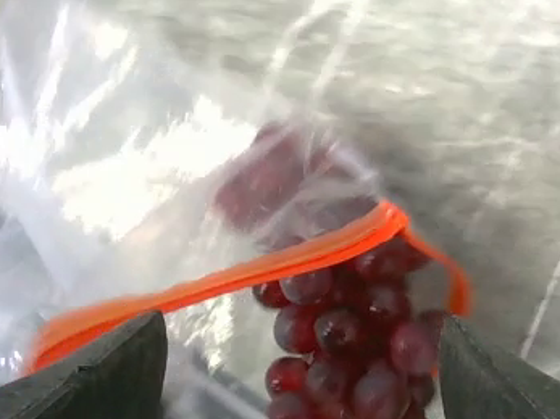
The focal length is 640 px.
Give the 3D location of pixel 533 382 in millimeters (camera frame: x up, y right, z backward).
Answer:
(-27, 40, -96)

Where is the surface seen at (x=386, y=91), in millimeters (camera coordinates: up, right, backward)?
(55, 50, -298)

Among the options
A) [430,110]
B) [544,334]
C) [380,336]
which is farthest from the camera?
[430,110]

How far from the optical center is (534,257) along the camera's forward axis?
26.2 centimetres

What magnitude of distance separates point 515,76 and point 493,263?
80 millimetres

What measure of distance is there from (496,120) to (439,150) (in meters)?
0.030

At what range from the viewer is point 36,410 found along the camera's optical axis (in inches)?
3.52

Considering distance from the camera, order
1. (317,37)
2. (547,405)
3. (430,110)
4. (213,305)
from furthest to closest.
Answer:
1. (213,305)
2. (317,37)
3. (430,110)
4. (547,405)

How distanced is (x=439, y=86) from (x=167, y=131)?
0.183 m

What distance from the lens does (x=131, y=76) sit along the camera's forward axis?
1.363ft

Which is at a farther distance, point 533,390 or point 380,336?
point 380,336

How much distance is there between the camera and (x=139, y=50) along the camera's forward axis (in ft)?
1.342

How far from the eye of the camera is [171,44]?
0.389m

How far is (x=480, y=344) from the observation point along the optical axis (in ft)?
0.384

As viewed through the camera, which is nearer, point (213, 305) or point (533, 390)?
point (533, 390)

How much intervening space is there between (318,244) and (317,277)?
0.124 ft

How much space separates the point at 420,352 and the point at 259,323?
0.161 meters

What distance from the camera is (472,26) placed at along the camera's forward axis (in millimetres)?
266

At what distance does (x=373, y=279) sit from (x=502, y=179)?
73 mm

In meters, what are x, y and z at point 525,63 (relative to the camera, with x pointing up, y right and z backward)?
(0.059, 0.099, -0.253)

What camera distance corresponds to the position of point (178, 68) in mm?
388

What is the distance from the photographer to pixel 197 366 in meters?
0.419
